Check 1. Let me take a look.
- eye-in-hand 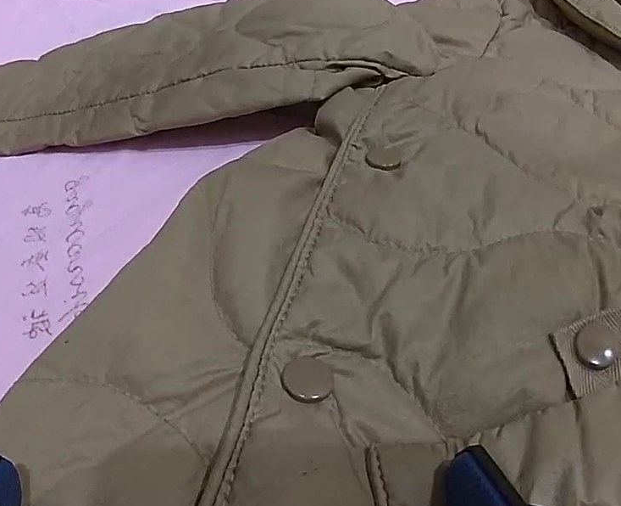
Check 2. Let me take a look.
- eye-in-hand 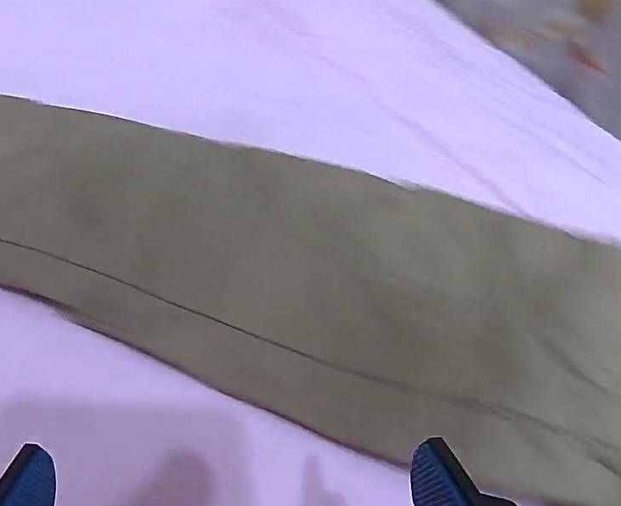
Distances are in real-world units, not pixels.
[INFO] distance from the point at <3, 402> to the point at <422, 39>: 0.409 m.
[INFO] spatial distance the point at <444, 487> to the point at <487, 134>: 0.323 m.
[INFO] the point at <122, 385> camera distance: 0.167 m.
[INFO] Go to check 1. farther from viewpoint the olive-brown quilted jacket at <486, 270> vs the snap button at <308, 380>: The olive-brown quilted jacket.
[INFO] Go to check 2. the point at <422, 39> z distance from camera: 0.419 m.
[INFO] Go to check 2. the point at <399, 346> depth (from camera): 0.203 m.
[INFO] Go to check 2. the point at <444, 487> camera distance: 0.091 m.
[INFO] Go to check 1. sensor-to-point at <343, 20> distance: 0.257 m.
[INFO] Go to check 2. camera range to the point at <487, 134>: 0.367 m.
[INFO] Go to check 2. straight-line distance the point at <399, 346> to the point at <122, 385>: 0.106 m.
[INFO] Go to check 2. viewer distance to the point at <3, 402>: 0.147 m.
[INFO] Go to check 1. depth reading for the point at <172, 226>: 0.158 m.
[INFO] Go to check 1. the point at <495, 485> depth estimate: 0.085 m.
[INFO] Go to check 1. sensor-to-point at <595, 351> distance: 0.118 m.
